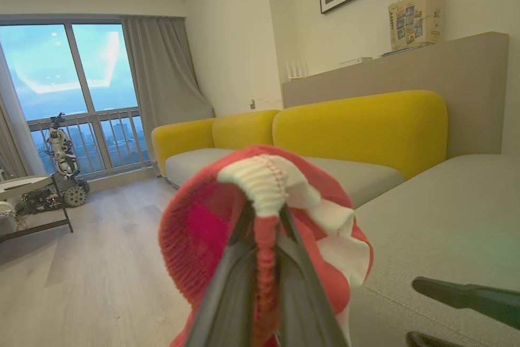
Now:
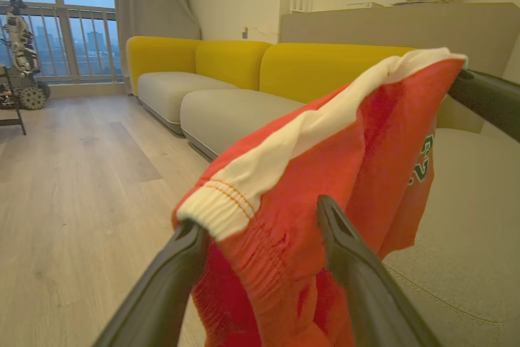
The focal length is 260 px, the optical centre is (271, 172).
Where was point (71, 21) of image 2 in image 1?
[102, 124]
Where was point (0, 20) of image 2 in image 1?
[43, 135]
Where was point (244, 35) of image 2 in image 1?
[252, 106]
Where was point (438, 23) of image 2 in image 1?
[427, 63]
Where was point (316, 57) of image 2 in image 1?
[322, 115]
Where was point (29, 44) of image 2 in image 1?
[69, 151]
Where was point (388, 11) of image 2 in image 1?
[378, 63]
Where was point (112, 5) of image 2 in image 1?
[135, 104]
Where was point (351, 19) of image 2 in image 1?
[346, 75]
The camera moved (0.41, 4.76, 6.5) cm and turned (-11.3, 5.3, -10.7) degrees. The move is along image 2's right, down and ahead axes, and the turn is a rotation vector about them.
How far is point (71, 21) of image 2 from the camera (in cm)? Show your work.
In image 1: (102, 124)
Lens distortion: too large to triangulate
Estimated depth ≈ 297.0 cm
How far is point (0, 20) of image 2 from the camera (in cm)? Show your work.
In image 1: (43, 135)
Lens distortion: too large to triangulate
Estimated depth ≈ 248.5 cm
